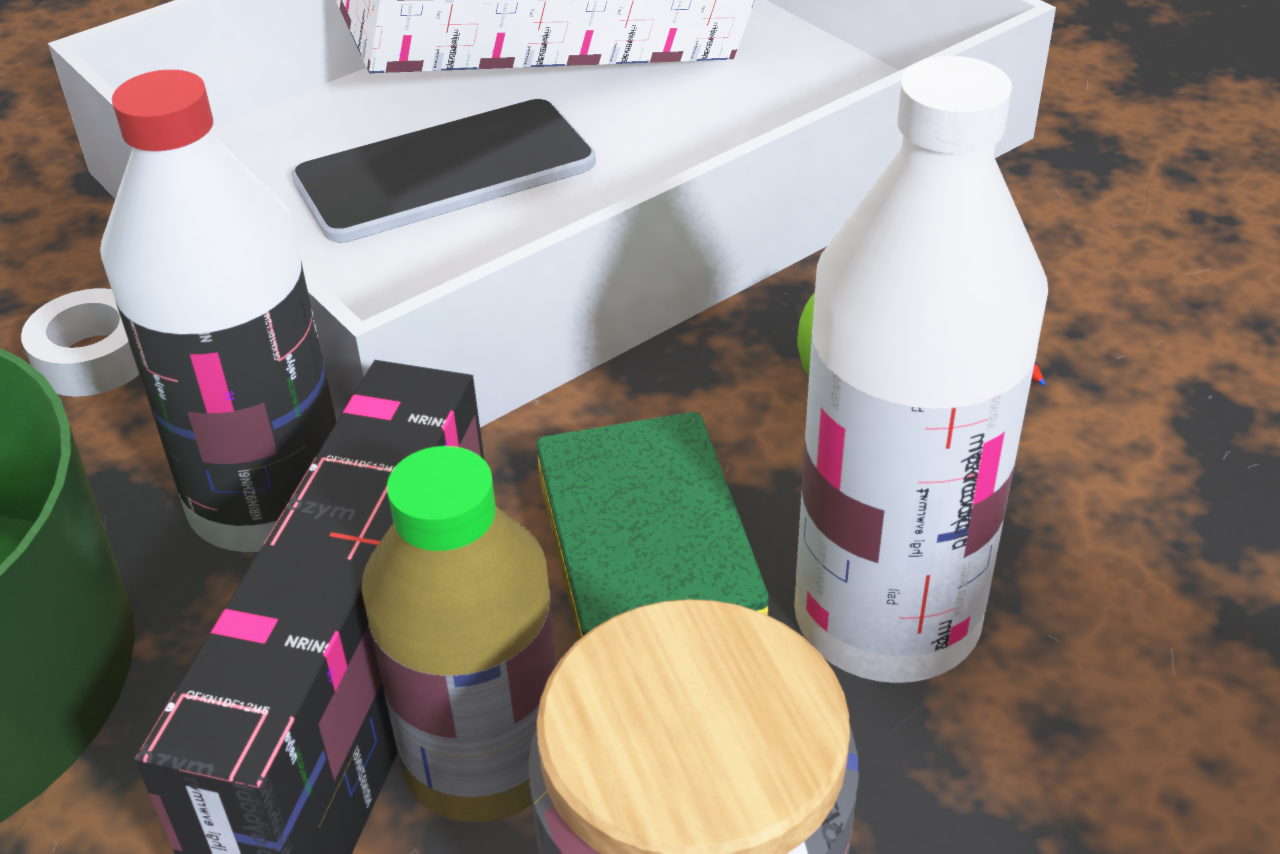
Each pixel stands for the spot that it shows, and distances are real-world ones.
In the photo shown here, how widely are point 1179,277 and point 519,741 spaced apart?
40.7 cm

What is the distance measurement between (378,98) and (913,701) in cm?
48.2

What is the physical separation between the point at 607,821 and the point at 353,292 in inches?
15.65

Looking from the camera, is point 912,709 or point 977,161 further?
point 912,709

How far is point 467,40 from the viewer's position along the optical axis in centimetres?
78.0

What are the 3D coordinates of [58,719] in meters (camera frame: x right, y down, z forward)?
(-0.196, 0.098, 0.510)

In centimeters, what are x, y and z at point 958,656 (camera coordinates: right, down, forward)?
(11.4, 8.2, 54.4)

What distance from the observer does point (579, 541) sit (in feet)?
1.849

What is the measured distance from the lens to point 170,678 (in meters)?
0.552

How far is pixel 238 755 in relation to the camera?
42.2cm

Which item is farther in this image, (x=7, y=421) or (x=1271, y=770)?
(x=7, y=421)

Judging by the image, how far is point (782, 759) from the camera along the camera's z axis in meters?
0.386

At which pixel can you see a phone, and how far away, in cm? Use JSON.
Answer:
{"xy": [440, 169], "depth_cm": 77.5}

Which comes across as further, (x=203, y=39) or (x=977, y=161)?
(x=203, y=39)

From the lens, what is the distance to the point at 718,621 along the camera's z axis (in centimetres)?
42.0

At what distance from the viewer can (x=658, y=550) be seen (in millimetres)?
559

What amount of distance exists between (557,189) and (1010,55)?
23.5cm

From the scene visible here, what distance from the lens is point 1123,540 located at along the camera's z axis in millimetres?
590
